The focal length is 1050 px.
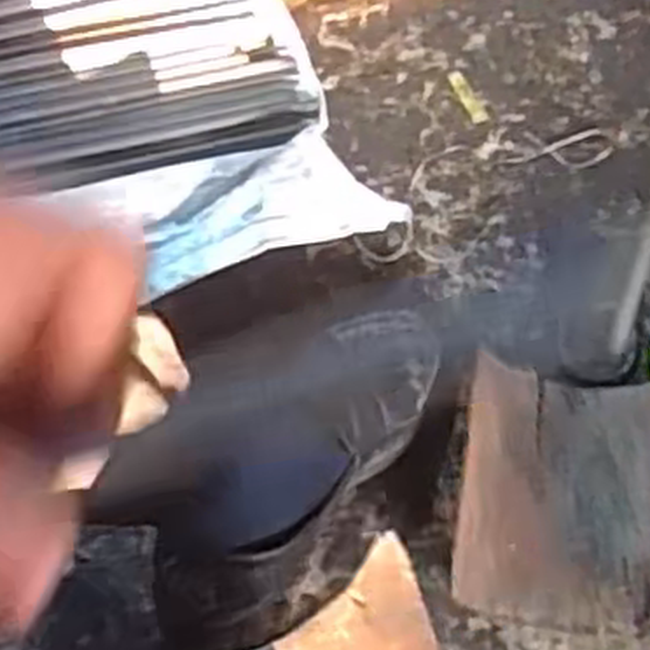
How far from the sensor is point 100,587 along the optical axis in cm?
68.7

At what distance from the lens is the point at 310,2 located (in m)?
0.983

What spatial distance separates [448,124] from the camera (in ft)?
3.020

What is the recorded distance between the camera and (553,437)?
0.752 meters

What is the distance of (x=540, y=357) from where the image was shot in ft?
2.592

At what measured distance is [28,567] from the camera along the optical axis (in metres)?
0.182

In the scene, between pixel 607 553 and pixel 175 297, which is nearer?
pixel 607 553

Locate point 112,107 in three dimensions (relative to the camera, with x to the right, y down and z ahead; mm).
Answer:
(-172, -178, 869)

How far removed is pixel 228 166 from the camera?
854 mm

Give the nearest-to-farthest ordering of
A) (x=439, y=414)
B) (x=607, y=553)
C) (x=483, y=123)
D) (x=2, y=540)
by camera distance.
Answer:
(x=2, y=540) → (x=607, y=553) → (x=439, y=414) → (x=483, y=123)

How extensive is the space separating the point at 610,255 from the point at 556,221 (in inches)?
2.21

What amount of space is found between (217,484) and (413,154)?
0.369 metres

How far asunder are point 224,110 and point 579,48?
34.1cm

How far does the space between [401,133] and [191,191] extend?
193 millimetres

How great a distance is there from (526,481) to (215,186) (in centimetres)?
33.6

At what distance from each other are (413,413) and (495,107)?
35.4 centimetres

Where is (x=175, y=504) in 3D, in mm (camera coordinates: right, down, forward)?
(-92, 111, 658)

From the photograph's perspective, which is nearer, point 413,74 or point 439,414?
point 439,414

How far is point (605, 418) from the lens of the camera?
0.754 m

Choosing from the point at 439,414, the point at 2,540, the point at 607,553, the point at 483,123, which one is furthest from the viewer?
the point at 483,123

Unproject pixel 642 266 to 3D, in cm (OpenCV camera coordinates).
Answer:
(25.6, -4.7, 83.7)

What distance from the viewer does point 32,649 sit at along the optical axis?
665mm
